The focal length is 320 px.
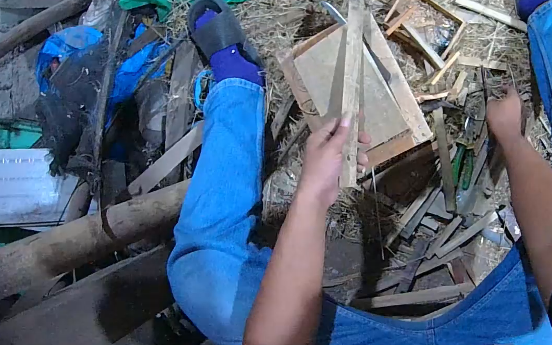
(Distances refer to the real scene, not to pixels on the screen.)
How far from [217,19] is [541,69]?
2.245ft

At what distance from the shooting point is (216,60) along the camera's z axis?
680 mm

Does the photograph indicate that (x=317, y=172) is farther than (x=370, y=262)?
No

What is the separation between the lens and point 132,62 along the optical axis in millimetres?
741

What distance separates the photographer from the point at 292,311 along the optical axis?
37.0 centimetres

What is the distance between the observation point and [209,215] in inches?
20.71

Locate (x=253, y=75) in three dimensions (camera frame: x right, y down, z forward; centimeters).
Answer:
(-5.7, -21.4, 70.3)

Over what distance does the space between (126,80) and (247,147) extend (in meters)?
0.424

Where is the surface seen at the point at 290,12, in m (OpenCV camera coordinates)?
(0.016, -0.347, 0.648)

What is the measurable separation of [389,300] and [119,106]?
84.1 cm

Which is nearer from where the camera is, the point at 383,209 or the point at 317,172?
the point at 317,172

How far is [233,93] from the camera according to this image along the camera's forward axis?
65.3 centimetres

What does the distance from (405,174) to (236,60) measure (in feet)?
1.473

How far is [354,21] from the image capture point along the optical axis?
469 millimetres

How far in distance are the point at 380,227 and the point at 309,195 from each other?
1.035ft

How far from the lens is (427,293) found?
0.598 metres

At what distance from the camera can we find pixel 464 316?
39.6 centimetres

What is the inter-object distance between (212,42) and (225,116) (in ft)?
0.590

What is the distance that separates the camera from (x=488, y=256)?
649 mm

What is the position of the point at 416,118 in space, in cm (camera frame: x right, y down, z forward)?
(24.0, -9.3, 50.9)
